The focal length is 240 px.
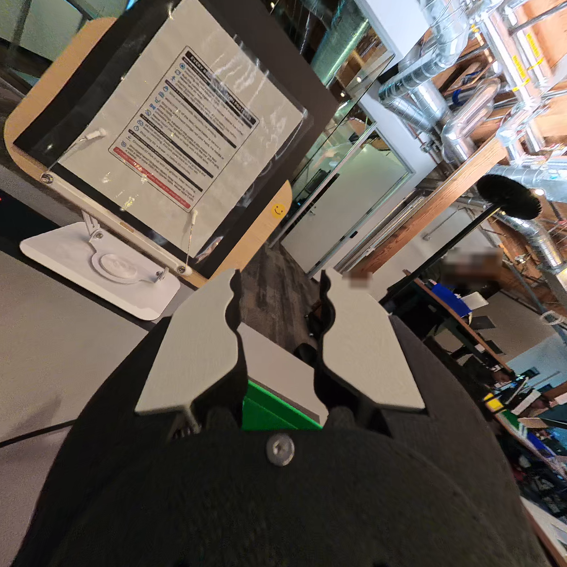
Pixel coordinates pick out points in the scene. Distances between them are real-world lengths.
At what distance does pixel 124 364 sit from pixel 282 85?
42.7 cm

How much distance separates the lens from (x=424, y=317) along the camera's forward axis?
8.336ft

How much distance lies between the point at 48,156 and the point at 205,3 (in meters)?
0.29

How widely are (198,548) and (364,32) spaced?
172.84 inches

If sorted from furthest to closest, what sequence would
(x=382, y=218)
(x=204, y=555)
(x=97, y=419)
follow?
(x=382, y=218) > (x=97, y=419) > (x=204, y=555)

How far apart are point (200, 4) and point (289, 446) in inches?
19.47

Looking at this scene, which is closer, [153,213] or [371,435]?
[371,435]

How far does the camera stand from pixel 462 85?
9.045 ft

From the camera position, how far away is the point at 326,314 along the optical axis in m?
0.10

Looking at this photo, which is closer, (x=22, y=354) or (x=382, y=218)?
(x=22, y=354)

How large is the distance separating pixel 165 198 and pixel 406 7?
9.400 ft

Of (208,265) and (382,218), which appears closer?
(208,265)

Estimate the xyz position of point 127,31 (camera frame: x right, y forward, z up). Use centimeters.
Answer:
(-19.9, 30.3, 32.0)

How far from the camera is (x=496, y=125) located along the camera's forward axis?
8.382ft

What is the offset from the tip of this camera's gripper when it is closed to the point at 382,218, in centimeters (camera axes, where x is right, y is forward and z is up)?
(168.9, 390.6, 110.7)

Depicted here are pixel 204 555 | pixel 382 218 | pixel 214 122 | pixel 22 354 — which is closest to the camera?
pixel 204 555

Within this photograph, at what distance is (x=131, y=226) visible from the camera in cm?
34.5

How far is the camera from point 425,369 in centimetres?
7.2

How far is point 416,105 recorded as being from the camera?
9.522 ft

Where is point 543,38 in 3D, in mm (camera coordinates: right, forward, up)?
(2269, 2078, 2140)

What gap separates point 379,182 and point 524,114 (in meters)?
1.99

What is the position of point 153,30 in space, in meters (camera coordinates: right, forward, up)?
(-0.169, 0.308, 0.328)

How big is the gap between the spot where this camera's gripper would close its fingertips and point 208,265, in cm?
27.1

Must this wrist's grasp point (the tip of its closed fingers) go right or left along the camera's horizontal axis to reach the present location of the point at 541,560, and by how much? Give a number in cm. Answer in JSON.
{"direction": "right", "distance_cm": 4.5}

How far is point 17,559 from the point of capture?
0.132 ft

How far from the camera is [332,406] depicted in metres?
0.07

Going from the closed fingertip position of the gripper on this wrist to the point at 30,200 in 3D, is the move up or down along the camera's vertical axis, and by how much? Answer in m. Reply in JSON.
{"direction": "up", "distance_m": 0.143}
